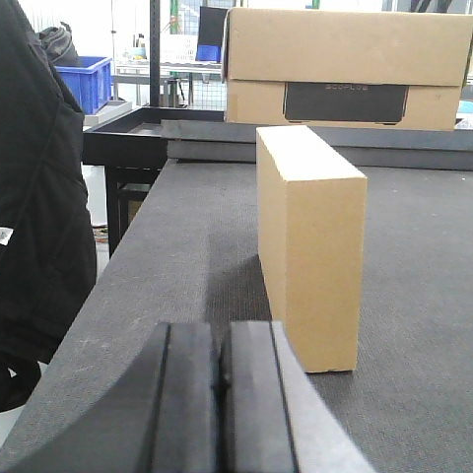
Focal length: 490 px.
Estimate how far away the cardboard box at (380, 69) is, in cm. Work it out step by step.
Actual size ≈ 46.2 cm
Opposite edges: (224, 64), (465, 72)
Apparent size = sqrt((465 - 224)^2 + (72 - 64)^2) = 241 px
Distance from the camera = focal length * actual size / apparent size = 490 * 46.2 / 241 = 93.9 cm
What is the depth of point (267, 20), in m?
0.915
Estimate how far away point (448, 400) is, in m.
0.339
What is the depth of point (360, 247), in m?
0.329
